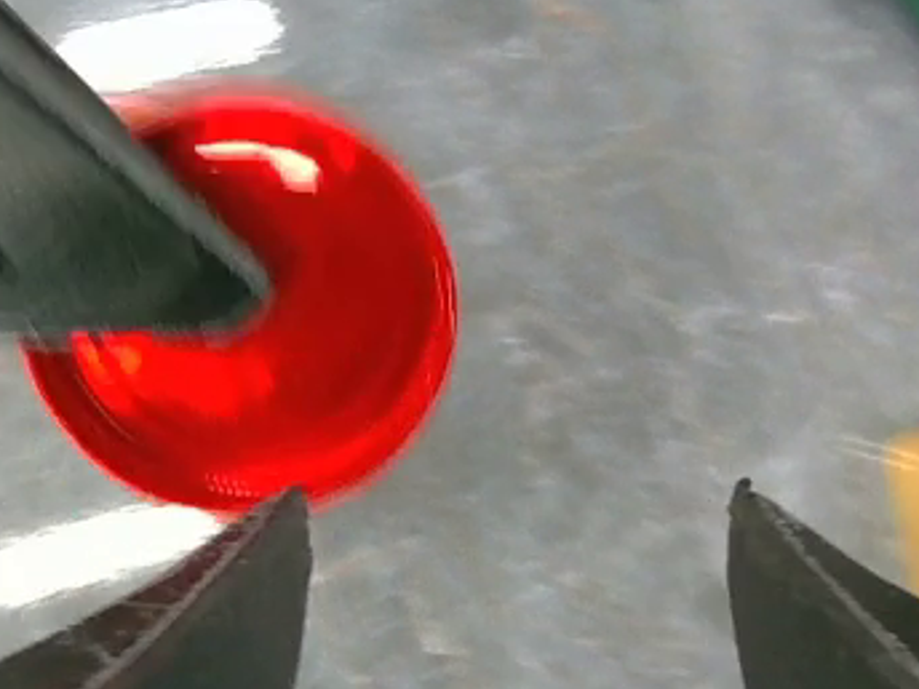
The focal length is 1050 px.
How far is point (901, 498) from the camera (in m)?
0.494
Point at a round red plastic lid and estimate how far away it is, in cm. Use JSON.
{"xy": [308, 399], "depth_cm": 16.9}
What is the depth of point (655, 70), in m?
0.465
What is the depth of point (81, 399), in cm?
16.0
